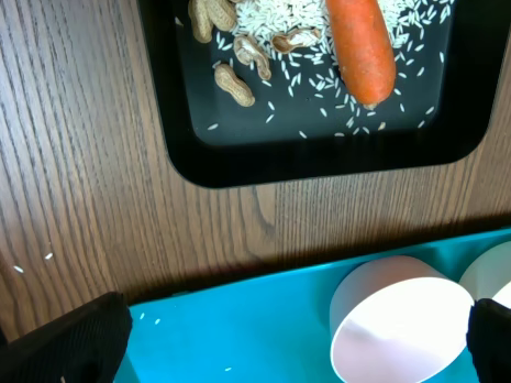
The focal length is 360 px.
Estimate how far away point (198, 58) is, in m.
0.201
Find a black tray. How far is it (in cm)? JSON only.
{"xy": [253, 152], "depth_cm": 22.9}
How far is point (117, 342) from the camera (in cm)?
8.9
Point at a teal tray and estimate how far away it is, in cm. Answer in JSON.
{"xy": [239, 331], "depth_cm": 30.1}
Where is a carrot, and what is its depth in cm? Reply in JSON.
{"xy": [360, 35], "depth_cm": 18.7}
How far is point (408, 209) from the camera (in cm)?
28.2
